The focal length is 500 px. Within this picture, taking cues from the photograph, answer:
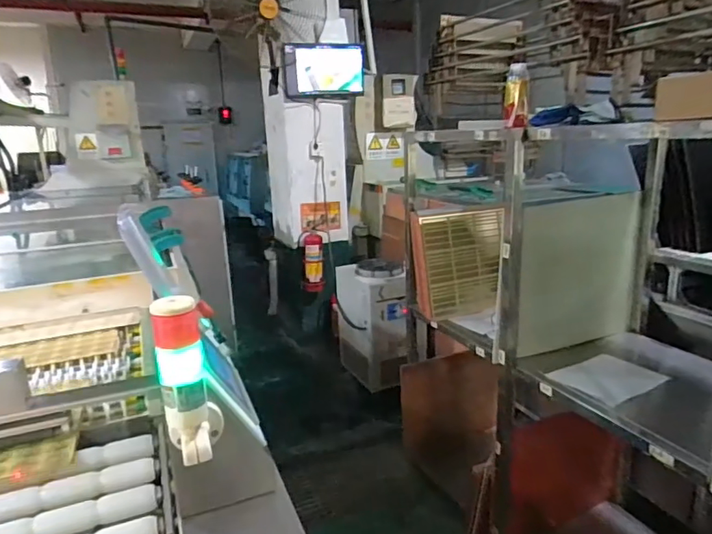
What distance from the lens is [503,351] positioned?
1.596 metres

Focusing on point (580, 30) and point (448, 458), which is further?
point (448, 458)

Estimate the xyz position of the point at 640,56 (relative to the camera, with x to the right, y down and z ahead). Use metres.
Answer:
(0.685, -0.507, 1.206)

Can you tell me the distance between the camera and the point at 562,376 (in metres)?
1.539

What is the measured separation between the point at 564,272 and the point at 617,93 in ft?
2.410

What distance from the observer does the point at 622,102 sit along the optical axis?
1.281 meters

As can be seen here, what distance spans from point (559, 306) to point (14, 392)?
5.525ft

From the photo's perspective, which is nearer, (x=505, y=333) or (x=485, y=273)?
(x=505, y=333)

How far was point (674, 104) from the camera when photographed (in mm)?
1015

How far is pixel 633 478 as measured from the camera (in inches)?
79.96

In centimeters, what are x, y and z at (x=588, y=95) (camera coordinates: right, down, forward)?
(63.6, -47.0, 137.2)

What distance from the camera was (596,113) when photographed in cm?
129.1

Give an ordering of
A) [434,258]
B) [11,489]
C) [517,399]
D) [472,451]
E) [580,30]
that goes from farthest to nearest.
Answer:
[517,399] > [472,451] > [434,258] > [580,30] > [11,489]

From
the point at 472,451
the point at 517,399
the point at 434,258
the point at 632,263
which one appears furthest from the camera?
the point at 517,399

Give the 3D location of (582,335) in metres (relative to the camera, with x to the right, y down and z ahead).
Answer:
(0.832, 0.252, 1.843)

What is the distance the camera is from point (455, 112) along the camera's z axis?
1.961 metres

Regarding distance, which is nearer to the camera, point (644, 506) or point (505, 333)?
point (505, 333)

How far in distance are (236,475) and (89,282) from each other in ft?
3.449

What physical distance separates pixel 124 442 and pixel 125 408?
186 mm

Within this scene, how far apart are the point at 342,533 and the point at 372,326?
43.69 inches

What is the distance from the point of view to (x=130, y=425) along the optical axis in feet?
3.446

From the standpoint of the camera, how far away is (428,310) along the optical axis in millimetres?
2006

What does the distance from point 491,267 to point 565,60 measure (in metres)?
0.869
